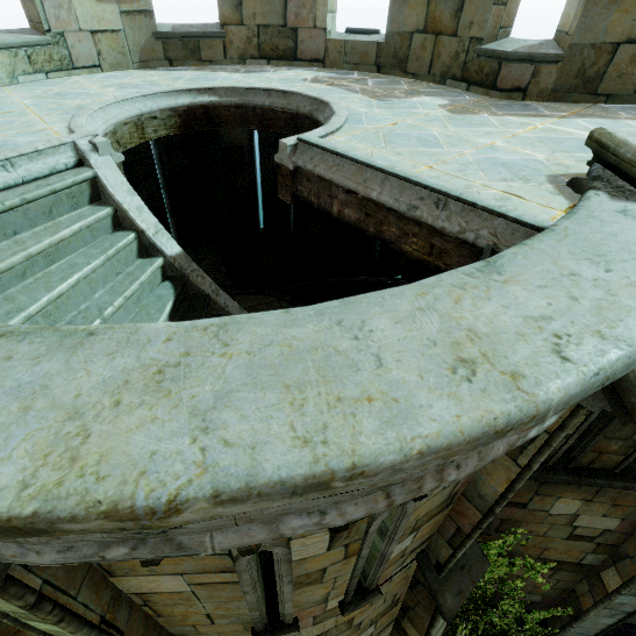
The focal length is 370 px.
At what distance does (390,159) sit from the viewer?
3.74m

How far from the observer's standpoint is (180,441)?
1.24 meters

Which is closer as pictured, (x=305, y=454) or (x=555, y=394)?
(x=305, y=454)

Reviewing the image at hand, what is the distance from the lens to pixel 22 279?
125 inches

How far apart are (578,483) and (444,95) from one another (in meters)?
6.45

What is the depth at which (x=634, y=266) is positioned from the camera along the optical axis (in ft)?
7.07

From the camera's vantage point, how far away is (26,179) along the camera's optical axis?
3.40 meters

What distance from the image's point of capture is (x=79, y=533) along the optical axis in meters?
1.14

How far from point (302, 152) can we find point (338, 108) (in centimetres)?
162

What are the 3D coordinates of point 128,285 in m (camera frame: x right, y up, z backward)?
(-1.94, 0.34, -3.69)

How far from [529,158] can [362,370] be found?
3584 mm

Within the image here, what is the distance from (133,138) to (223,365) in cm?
570

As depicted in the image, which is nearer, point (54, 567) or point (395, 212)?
point (54, 567)

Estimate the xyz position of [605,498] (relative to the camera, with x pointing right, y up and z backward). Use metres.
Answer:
(4.71, -2.96, -6.50)

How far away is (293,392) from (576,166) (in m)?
3.89

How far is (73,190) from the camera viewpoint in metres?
3.62

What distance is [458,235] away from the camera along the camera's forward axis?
291cm

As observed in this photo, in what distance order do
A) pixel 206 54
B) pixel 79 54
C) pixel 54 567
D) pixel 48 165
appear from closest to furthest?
1. pixel 54 567
2. pixel 48 165
3. pixel 79 54
4. pixel 206 54

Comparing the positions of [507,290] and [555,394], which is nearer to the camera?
[555,394]

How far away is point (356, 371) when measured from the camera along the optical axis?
4.92ft

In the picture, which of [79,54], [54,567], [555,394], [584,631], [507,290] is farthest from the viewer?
[584,631]

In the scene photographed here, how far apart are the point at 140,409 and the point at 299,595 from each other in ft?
11.0

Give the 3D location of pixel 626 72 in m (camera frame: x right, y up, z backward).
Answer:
(4.47, 3.58, -5.57)
